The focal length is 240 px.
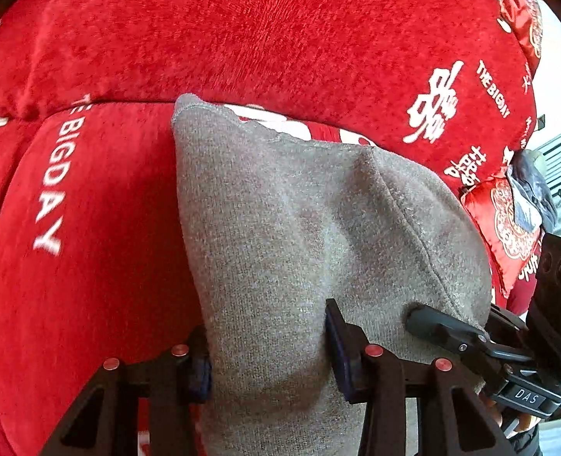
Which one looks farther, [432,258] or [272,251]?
[432,258]

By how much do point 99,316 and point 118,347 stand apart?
0.093ft

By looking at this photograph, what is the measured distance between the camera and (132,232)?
6.97 inches

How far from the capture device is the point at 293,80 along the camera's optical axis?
0.870 ft

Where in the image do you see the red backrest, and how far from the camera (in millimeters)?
(276,37), 205 millimeters

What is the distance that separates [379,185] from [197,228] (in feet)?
0.406

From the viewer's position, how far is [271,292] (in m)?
0.086

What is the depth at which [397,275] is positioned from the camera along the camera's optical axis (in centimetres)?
12.9

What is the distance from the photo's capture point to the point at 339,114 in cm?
33.5

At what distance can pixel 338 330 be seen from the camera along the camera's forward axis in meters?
0.086

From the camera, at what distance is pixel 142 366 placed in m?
0.064

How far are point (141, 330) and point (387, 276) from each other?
0.176 metres

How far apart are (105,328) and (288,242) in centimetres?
15.5

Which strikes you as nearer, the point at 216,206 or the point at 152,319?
the point at 216,206

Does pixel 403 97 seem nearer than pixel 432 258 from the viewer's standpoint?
No

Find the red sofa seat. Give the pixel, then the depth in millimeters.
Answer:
(82,250), 150 millimeters

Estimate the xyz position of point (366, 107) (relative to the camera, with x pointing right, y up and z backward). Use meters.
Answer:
(0.134, 0.190, -0.323)

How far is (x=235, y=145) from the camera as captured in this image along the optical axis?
128mm

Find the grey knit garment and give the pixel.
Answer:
(295, 250)

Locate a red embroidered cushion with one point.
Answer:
[508,227]

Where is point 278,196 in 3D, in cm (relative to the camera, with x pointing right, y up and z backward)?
(-0.1, 1.6, -11.9)
